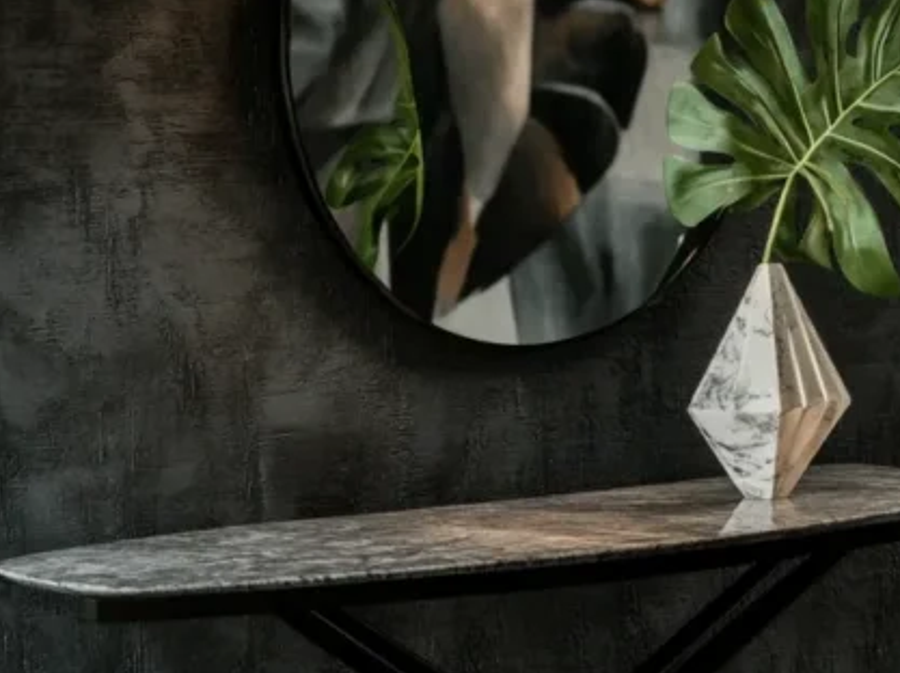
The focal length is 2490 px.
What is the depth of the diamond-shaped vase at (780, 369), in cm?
372.9
